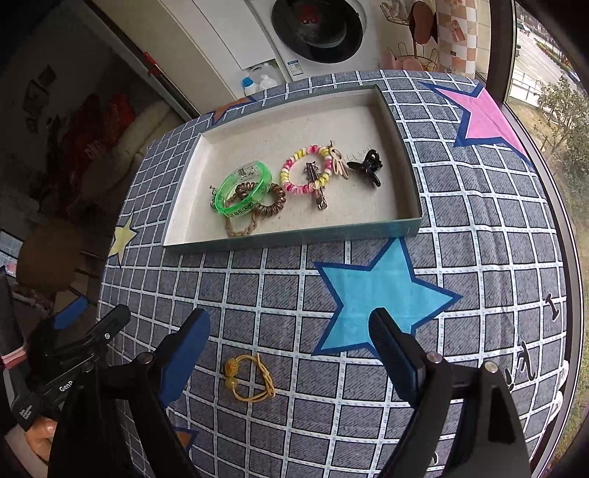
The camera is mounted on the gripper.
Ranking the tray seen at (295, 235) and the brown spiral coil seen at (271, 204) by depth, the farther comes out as the brown spiral coil.
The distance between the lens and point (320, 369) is 180 millimeters.
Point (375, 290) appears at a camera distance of 186 millimeters.
